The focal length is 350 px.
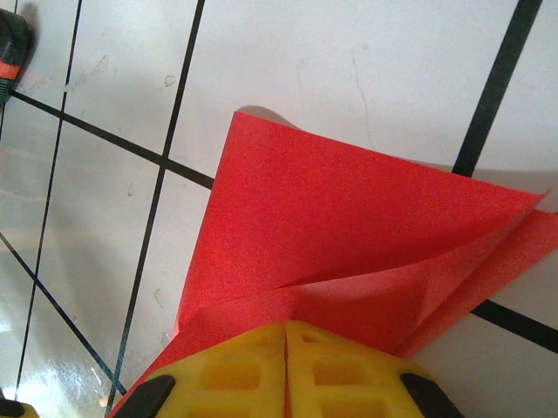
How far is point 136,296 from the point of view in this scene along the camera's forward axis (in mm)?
142

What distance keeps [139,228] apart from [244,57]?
0.260ft

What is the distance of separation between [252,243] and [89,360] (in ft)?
0.405

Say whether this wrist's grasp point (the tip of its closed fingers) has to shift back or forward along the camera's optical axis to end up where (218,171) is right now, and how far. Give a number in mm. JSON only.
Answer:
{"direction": "forward", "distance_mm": 20}

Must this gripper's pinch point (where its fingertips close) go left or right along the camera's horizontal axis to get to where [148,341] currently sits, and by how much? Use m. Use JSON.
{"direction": "left", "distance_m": 0.054}

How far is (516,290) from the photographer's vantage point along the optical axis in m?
0.066

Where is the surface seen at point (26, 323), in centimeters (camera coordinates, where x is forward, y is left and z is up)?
(21.5, 15.9, -7.0)

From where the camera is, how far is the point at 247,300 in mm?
102

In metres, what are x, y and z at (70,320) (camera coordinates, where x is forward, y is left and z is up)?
(0.179, 0.109, -0.056)

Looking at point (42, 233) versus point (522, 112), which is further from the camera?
point (42, 233)

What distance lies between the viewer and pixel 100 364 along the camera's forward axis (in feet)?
0.522

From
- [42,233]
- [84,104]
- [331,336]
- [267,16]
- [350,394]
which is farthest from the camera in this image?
[42,233]

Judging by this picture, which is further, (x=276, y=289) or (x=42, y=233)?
(x=42, y=233)

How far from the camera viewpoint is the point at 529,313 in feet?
0.211

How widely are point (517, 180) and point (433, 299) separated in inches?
1.11

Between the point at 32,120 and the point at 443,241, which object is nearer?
the point at 443,241

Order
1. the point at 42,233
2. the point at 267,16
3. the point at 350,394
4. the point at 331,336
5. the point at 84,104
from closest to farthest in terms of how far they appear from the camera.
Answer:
the point at 350,394 < the point at 331,336 < the point at 267,16 < the point at 84,104 < the point at 42,233

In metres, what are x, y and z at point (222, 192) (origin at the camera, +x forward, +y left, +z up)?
(0.111, 0.018, 0.007)

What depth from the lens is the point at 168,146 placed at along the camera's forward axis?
0.130m

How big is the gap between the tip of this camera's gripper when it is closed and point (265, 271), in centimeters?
1.9

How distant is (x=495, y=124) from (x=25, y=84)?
26.4 cm

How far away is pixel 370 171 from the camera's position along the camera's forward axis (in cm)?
8.2

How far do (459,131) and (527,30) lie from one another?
0.021 m

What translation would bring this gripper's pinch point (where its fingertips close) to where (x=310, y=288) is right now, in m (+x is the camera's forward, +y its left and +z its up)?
(-0.005, -0.006, 0.015)

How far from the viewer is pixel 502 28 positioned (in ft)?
0.221

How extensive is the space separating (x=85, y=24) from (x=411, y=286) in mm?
194

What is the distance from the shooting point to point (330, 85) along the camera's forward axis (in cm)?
9.0
